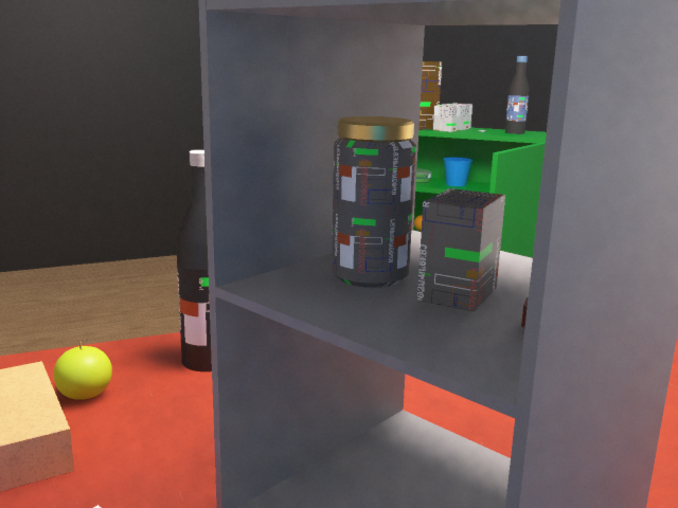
Looking at this photo, would you say the jar at (x=373, y=200) is nearer to the camera than the spot at (x=584, y=440)?
A) No
B) Yes
A
Given the spot at (x=498, y=186) and the spot at (x=392, y=73), return the one closer to the camera.
A) the spot at (x=498, y=186)
B) the spot at (x=392, y=73)
B
Which of these two is further from the camera: the spot at (x=194, y=214), the box at (x=460, y=248)?
A) the box at (x=460, y=248)
B) the spot at (x=194, y=214)
B
How far is the spot at (x=194, y=214) to the jar at (x=373, y=200)?
A) 21.8 centimetres
B) 40.5 centimetres
B
Is the spot at (x=221, y=505) at less than 130 centimetres from the camera?
A) No
B) Yes
B
Between the box at (x=460, y=248) and the spot at (x=189, y=255), how far is it?
A) 13.0 centimetres
B) 20.0 centimetres
C) 47.2 centimetres
D) 30.8 centimetres
C
What's the depth of the spot at (x=189, y=255) in this frame?
A) 56.3 centimetres
B) 89.3 centimetres
C) 22.4 centimetres
D) 35.5 centimetres
B
What distance separates the spot at (x=255, y=419) from the camera?
A) 124.6 centimetres
B) 33.1 centimetres
C) 17.1 centimetres
D) 64.3 centimetres
D
